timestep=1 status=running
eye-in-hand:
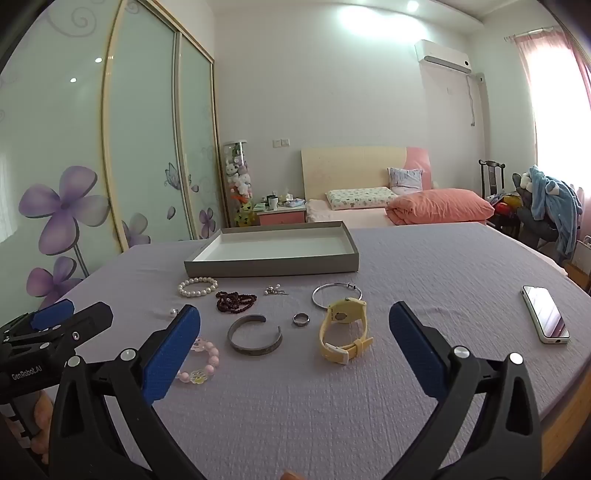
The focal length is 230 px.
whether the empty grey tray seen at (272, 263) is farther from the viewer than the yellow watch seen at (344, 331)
yes
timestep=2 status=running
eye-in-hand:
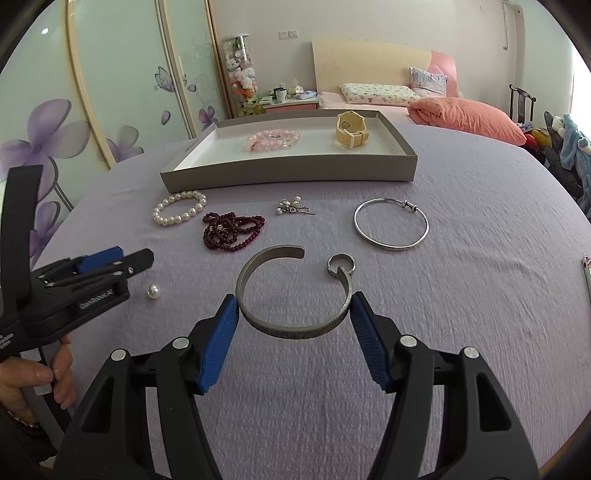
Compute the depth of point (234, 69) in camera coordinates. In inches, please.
60.9
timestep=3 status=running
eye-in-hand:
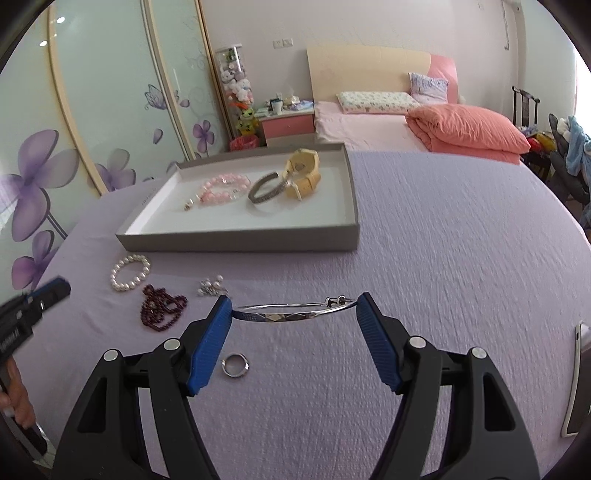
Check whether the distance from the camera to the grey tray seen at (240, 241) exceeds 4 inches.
yes
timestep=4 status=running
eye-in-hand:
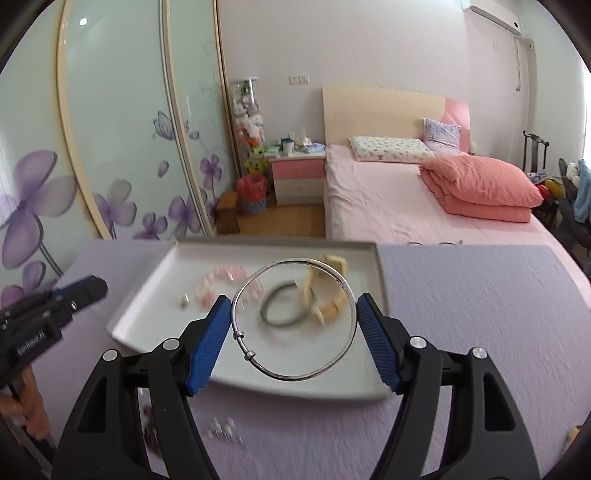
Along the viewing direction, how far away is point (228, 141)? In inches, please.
76.4
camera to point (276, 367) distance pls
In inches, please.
7.9
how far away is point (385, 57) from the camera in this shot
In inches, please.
55.8
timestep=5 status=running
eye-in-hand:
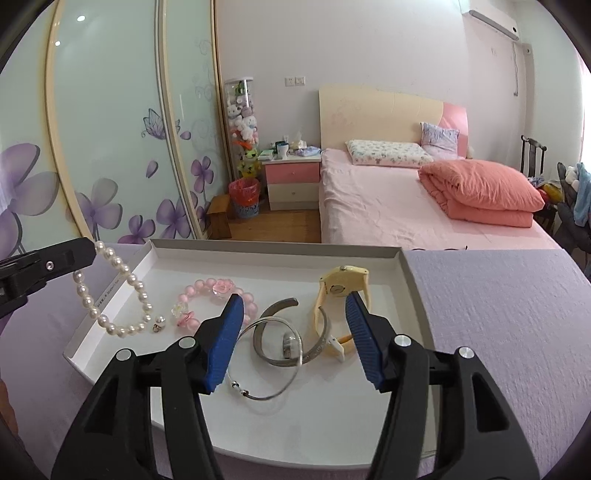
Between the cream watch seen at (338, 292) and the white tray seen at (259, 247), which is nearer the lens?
cream watch
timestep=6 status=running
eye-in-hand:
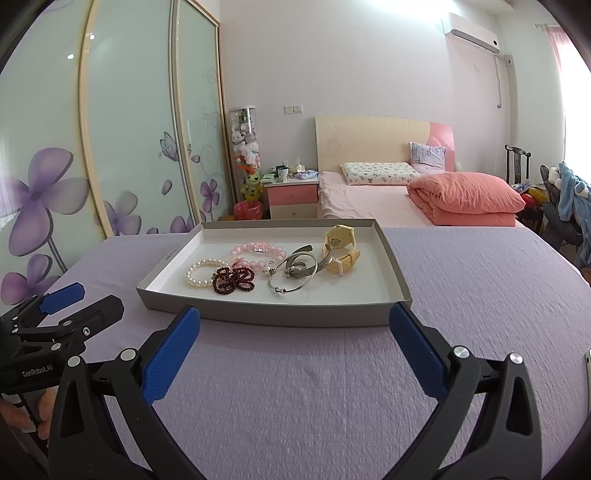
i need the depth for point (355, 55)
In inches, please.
63.4
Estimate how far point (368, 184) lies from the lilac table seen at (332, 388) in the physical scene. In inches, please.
68.1
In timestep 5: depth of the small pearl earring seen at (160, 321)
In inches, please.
7.8
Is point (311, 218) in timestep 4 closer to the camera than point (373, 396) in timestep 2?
no
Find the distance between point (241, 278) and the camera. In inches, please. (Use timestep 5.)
9.8
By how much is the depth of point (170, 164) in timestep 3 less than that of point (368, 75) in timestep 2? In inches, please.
15.0
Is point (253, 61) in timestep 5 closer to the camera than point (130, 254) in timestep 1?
no
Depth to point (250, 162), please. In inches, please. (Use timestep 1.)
91.6
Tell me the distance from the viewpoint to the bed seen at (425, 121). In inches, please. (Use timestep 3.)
40.2
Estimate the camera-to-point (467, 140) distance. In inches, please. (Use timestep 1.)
84.0
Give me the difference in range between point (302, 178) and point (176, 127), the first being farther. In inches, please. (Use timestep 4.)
27.3
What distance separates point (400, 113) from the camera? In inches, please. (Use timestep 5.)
64.0
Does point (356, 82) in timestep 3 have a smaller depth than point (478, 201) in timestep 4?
no
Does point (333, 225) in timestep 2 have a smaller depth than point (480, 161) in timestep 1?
yes
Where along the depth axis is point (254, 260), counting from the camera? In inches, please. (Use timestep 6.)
13.3
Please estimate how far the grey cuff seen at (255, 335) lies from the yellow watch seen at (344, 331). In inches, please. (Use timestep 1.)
4.2
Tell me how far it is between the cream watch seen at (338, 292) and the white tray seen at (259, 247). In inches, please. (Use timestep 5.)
4.1
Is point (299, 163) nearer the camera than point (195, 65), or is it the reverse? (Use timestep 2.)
point (299, 163)
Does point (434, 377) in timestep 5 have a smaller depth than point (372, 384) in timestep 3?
yes
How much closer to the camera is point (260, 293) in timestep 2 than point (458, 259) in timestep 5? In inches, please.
3.5
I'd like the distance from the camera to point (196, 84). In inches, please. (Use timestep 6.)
54.0
